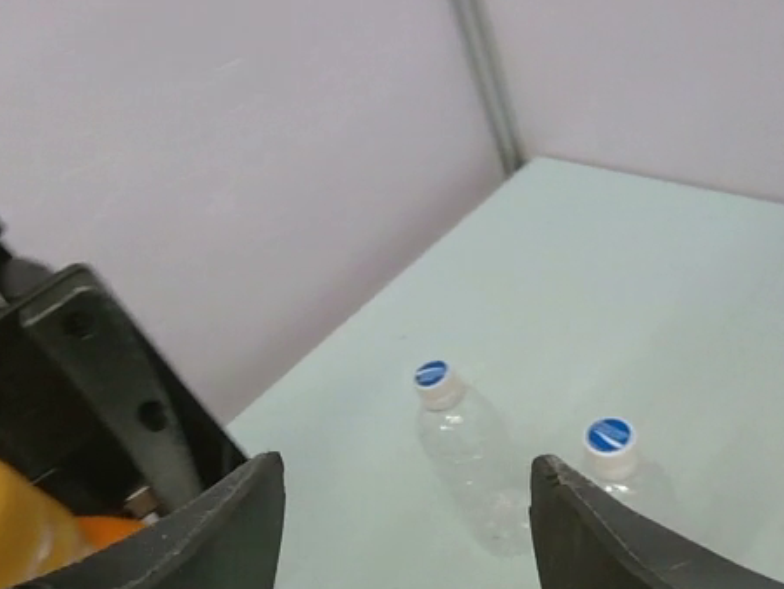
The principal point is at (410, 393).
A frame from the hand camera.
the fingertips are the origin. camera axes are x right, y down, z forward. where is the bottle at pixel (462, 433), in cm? (3.9, 1.2, 34.2)
